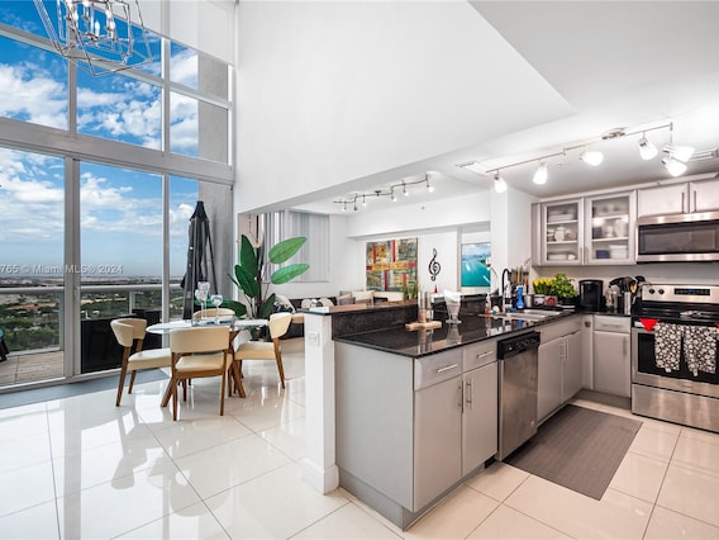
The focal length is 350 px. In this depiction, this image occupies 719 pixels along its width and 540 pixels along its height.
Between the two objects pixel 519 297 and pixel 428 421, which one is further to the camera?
pixel 519 297

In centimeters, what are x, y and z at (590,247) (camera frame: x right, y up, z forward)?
(268, 26, 401)

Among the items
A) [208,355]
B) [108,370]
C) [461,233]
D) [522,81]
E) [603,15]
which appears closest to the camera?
[603,15]

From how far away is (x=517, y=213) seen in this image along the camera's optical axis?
13.7 feet

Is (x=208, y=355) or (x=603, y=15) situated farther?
(x=208, y=355)

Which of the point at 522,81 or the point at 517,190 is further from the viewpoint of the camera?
the point at 517,190

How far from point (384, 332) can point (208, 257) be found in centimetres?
392

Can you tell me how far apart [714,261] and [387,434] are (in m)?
3.60

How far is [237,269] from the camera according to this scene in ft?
16.4

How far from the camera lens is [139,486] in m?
2.17

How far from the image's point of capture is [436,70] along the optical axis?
2729 millimetres

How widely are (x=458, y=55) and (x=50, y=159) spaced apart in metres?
4.74

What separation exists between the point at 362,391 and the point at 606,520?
4.84ft

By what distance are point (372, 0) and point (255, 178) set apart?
2820 mm

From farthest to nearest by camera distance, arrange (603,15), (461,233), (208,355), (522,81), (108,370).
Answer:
1. (461,233)
2. (108,370)
3. (208,355)
4. (522,81)
5. (603,15)

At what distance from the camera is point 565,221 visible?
4.22m

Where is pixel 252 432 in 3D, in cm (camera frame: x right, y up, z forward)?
(-88, -134, 290)

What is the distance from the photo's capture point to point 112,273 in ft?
15.2

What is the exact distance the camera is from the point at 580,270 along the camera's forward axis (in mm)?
4344

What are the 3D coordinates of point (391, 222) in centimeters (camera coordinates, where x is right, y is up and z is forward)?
(63, 92, 674)

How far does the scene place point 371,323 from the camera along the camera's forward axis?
2.49 metres

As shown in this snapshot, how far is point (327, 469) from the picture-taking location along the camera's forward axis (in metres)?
2.15

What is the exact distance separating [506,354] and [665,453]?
1521mm
